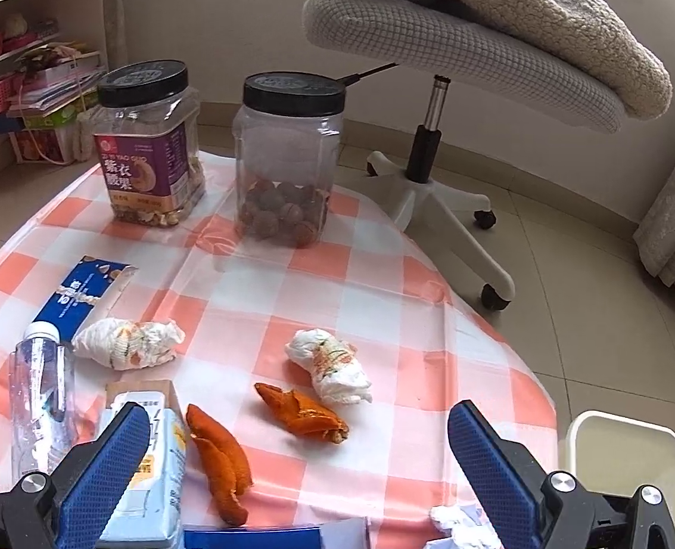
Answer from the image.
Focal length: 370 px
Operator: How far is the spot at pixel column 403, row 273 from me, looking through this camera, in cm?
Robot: 37 cm
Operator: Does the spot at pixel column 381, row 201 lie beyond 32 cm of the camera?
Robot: yes
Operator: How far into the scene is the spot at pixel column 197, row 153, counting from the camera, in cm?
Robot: 38 cm
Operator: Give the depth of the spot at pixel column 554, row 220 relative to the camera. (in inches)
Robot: 44 in
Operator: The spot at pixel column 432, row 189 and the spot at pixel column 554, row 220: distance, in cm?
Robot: 68 cm
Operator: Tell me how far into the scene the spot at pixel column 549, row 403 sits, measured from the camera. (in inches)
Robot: 12 in
